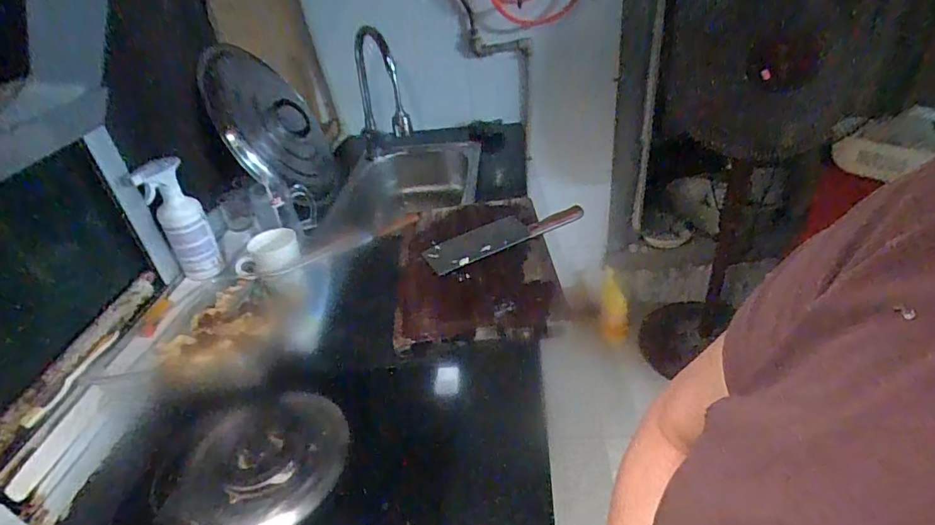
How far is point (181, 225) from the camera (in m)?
0.826
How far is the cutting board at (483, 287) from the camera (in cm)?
88.2
